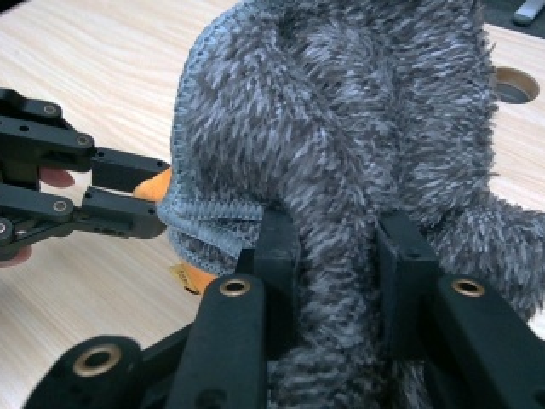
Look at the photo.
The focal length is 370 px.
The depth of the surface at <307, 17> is 4 inches.
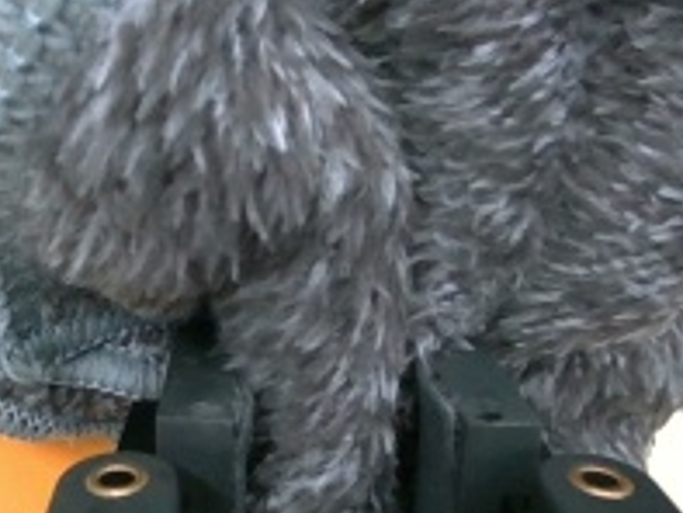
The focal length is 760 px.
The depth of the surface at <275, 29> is 3 inches.
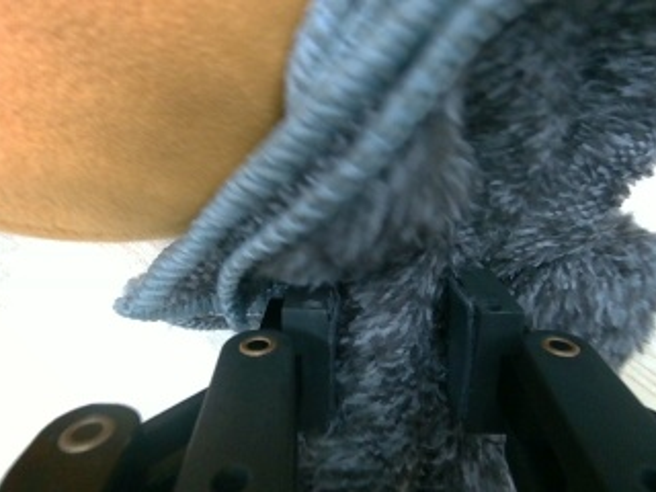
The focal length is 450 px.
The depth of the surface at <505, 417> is 3 inches.
